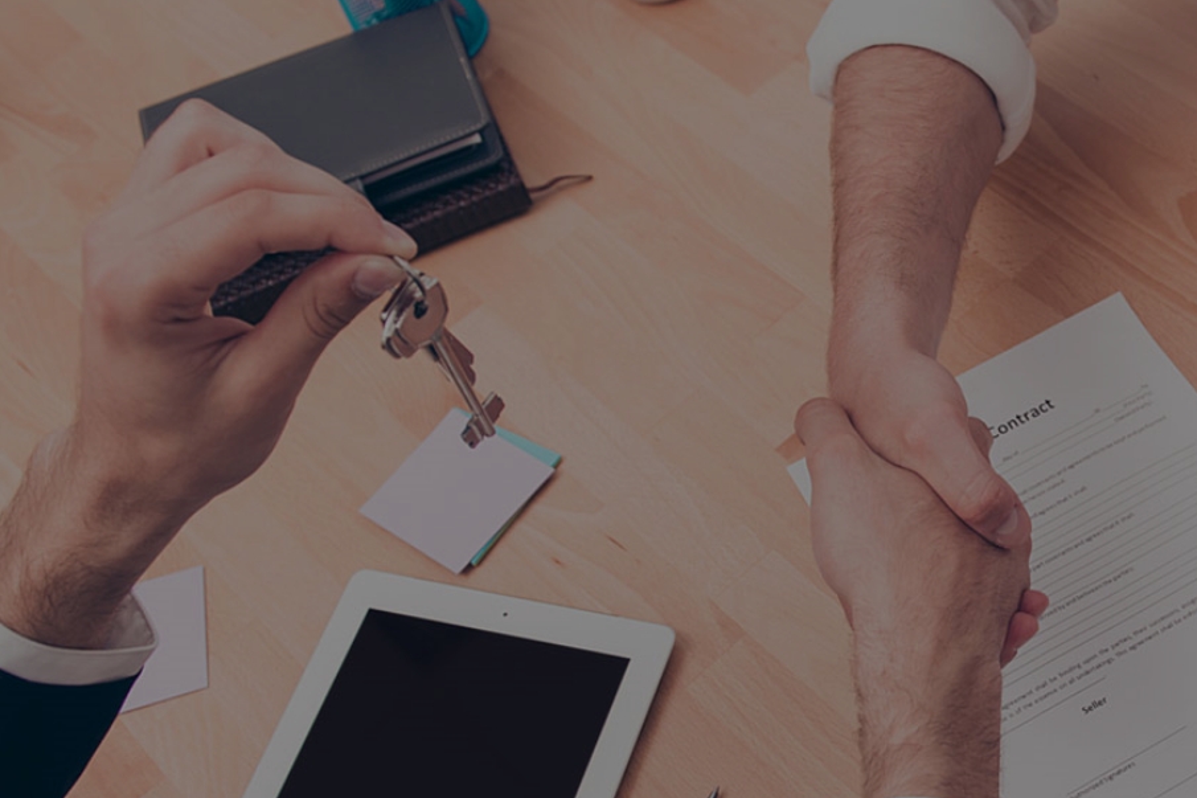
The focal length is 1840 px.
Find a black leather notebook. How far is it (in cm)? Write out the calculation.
Location: (376, 135)
Opposite edges: (144, 138), (494, 121)
Size in the image = √((494 - 144)² + (138 - 121)²) = 350 px
Actual size ≈ 18.6 cm
Depth = focal length × actual size / size in the image = 1840 × 18.6 / 350 = 97.8 cm
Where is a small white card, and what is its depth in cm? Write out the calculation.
Location: (456, 492)
Opposite edges: (381, 526), (538, 458)
Size in the image = √((538 - 381)² + (526 - 458)²) = 171 px
Actual size ≈ 8.5 cm
Depth = focal length × actual size / size in the image = 1840 × 8.5 / 171 = 91.5 cm
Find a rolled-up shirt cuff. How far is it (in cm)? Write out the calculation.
Location: (931, 29)
Opposite edges: (828, 4), (1034, 73)
Size in the image = √((1034 - 828)² + (73 - 4)²) = 217 px
Actual size ≈ 11.0 cm
Depth = focal length × actual size / size in the image = 1840 × 11.0 / 217 = 93.3 cm
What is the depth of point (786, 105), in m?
1.01
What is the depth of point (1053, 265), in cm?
92.6
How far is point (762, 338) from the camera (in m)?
0.94
